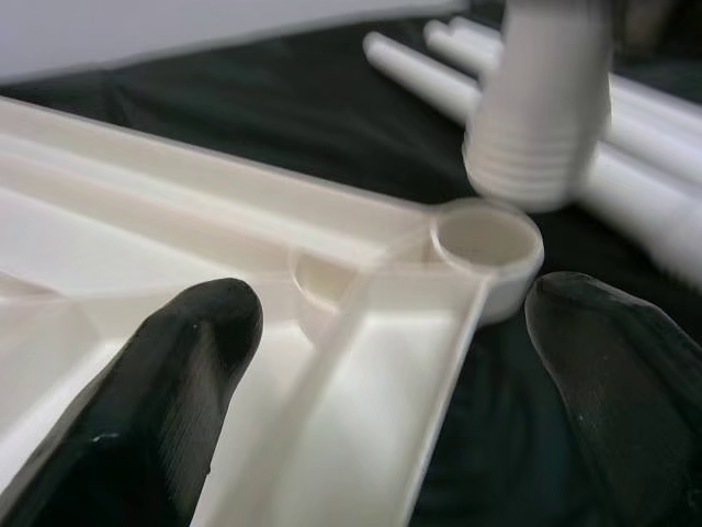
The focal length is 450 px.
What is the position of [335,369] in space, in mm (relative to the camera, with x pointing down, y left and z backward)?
(43, 9, -177)

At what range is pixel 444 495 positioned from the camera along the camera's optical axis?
0.162m

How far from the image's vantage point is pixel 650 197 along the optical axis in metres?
0.241

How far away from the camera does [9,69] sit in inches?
16.06

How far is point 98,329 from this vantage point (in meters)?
0.202

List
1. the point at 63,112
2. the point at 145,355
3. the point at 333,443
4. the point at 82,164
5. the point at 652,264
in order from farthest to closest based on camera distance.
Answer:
the point at 63,112 > the point at 82,164 > the point at 652,264 > the point at 333,443 > the point at 145,355

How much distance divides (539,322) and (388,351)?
95 mm

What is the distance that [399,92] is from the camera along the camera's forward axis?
16.18 inches

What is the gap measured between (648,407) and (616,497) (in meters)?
0.017

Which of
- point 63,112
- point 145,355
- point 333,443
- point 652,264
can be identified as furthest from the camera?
point 63,112

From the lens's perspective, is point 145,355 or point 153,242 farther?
point 153,242

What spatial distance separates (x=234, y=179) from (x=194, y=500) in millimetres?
212

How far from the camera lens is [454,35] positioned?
18.72 inches

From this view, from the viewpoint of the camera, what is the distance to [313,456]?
148 millimetres

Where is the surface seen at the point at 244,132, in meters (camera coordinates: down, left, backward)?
(-0.104, 0.091, -0.355)

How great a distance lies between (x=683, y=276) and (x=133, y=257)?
0.921 feet

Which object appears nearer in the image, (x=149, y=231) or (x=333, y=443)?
(x=333, y=443)

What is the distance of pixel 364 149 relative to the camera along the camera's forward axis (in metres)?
0.342

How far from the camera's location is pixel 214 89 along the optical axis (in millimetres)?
411

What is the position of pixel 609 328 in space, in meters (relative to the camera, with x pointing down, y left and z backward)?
(0.011, -0.042, -0.073)

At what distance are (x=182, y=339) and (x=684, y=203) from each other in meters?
0.262

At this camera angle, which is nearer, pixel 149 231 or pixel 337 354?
pixel 337 354

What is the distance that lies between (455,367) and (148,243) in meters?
0.172
